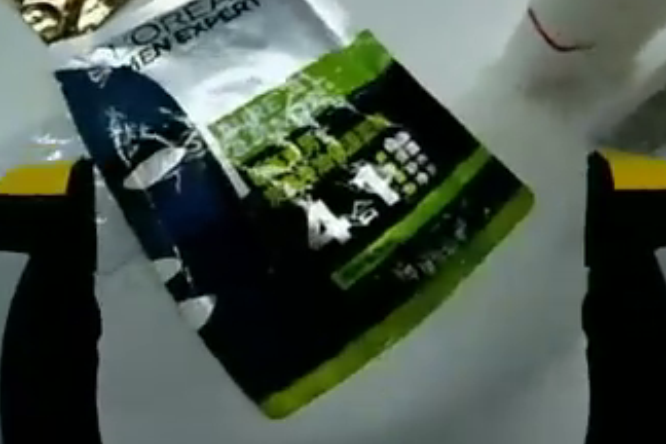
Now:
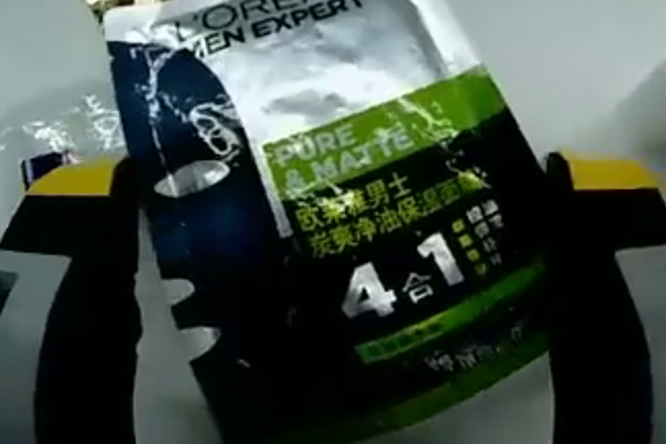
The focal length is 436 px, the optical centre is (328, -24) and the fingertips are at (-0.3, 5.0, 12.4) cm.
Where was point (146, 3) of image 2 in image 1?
[82, 31]
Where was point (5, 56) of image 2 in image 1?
out of view
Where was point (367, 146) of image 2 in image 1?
[290, 109]
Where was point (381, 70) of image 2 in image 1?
[287, 51]
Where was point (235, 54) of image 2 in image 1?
[166, 60]
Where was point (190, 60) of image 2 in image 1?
[129, 73]
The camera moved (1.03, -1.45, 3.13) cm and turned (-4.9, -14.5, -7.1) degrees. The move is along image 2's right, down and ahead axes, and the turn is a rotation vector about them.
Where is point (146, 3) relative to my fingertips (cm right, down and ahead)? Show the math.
In image 1: (82, 31)
Lens distortion: too large to triangulate
Depth ≈ 15.4 cm
Right of the camera ≈ -6.8 cm
Down from the camera ≈ 1.0 cm
Offset = (right, down, depth) - fingertips = (-6.8, 1.0, 15.4) - (-0.3, 5.0, 12.4) = (-6.5, -4.0, 3.0) cm
Between the fingers? no
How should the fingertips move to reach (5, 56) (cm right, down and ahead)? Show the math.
In image 1: out of view, so can't triangulate
Depth ≈ 14.0 cm
Right of the camera ≈ -13.3 cm
Down from the camera ≈ 3.3 cm
Offset = (right, down, depth) - fingertips = (-13.3, 3.3, 14.0) - (-0.3, 5.0, 12.4) = (-13.0, -1.7, 1.6) cm
Between the fingers? no
